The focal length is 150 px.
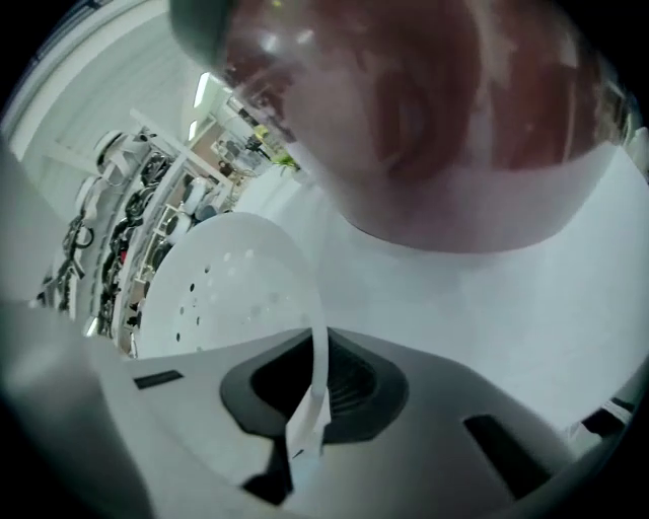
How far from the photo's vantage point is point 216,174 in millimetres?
968

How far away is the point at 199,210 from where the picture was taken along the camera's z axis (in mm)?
978

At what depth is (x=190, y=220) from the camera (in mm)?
974

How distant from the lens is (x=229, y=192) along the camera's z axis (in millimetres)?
1110
